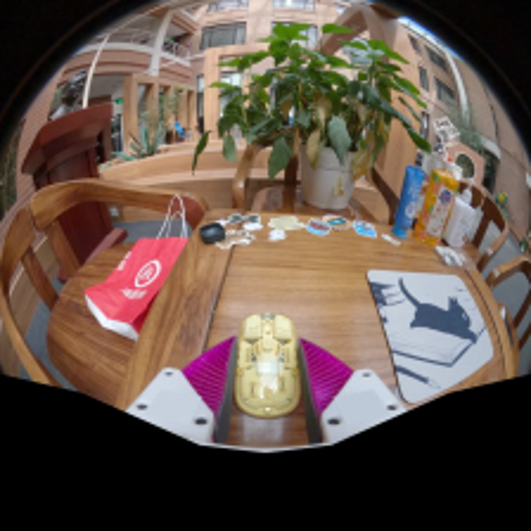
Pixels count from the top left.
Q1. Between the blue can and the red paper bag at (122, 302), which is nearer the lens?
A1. blue can

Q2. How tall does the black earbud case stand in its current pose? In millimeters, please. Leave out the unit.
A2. 23

